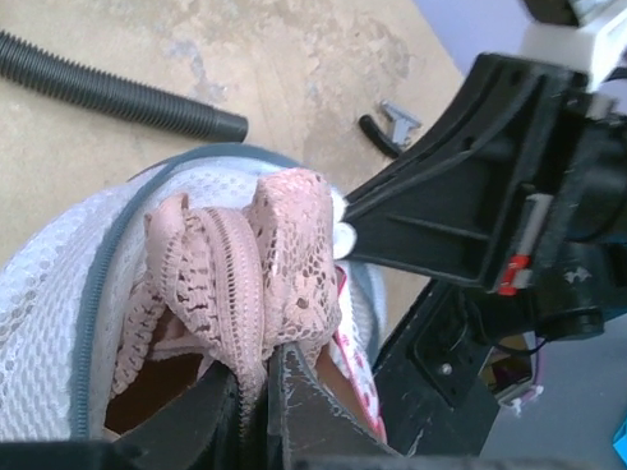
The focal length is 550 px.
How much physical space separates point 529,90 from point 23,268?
0.644 feet

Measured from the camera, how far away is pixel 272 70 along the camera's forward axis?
47.7 cm

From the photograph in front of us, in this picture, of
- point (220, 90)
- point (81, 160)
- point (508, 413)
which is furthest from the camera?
point (508, 413)

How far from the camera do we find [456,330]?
49.3 centimetres

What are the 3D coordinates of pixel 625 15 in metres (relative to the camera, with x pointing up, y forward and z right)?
(0.089, 0.228, 0.126)

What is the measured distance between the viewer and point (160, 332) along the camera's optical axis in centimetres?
13.0

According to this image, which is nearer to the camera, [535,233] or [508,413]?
[535,233]

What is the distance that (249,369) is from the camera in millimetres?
111

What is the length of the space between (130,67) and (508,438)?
0.45 metres

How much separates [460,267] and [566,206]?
0.05 m

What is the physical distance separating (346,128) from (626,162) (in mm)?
290

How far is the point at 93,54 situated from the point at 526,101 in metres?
0.29

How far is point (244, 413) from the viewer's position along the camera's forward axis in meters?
0.10

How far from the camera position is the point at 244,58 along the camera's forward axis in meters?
0.46

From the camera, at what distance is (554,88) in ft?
0.74

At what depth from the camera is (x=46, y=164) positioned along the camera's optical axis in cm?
32.9

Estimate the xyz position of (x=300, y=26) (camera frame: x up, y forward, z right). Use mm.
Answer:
(196, 519, -13)

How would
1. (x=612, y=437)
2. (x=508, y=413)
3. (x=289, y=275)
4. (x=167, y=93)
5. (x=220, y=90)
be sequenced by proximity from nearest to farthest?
(x=289, y=275)
(x=167, y=93)
(x=220, y=90)
(x=508, y=413)
(x=612, y=437)

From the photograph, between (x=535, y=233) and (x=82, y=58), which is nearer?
(x=535, y=233)

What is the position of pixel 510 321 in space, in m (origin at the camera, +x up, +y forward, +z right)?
(-0.074, 0.472, 0.167)

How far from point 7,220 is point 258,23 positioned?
0.926 feet

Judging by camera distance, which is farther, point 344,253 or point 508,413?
point 508,413

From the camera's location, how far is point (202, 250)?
120 millimetres
